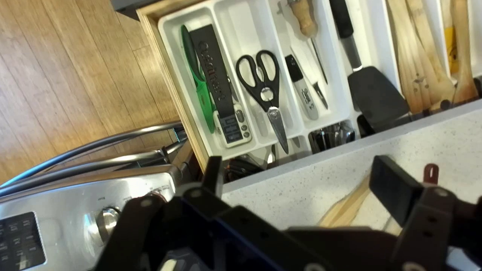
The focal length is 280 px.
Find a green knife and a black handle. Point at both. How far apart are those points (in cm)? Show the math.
Green knife: pixel (208, 107), depth ≈ 53.8 cm
Black handle: pixel (340, 17), depth ≈ 50.3 cm
Difference in the image plane ≈ 29.3 cm
Depth difference = 53.8 − 50.3 = 3.5 cm
Total distance = √(difference in the image plane² + depth difference²) = √(29.3² + 3.5²) = 29.5 cm
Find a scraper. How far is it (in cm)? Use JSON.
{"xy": [379, 100], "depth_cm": 51.8}
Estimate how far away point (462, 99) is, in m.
0.513
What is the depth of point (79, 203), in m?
0.435
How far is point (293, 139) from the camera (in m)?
0.544
